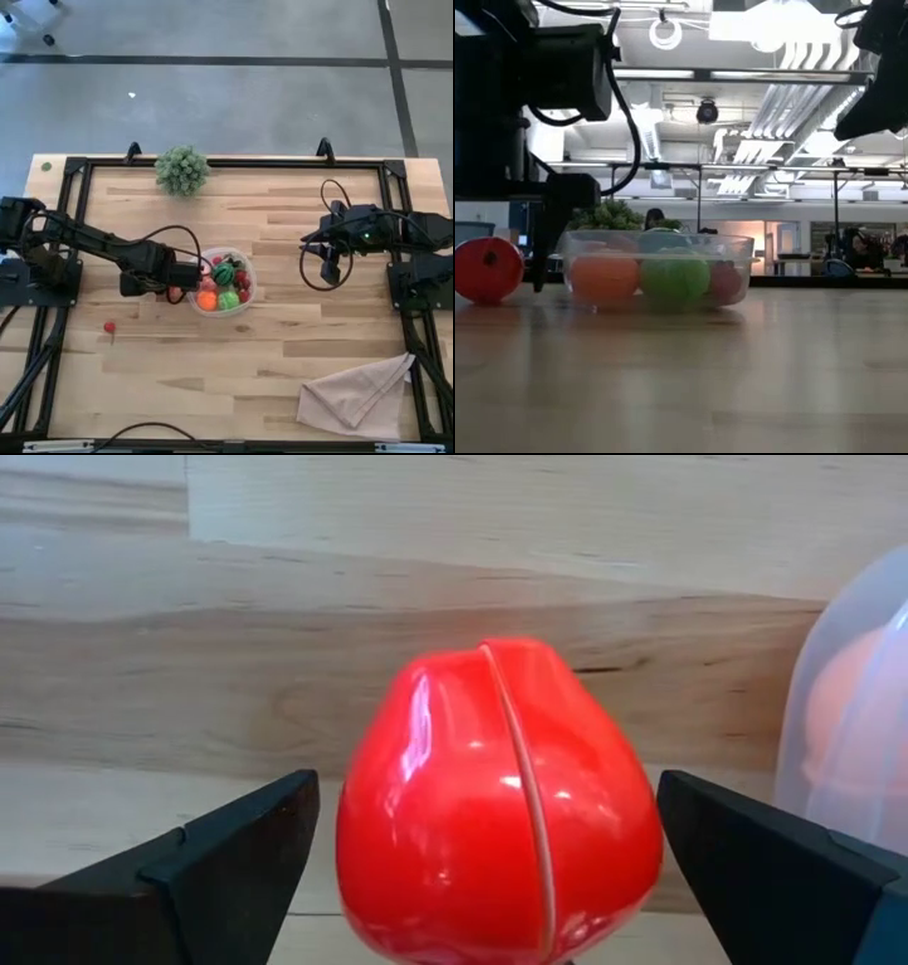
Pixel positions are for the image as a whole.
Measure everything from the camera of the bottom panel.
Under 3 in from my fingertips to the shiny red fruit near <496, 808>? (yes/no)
Yes.
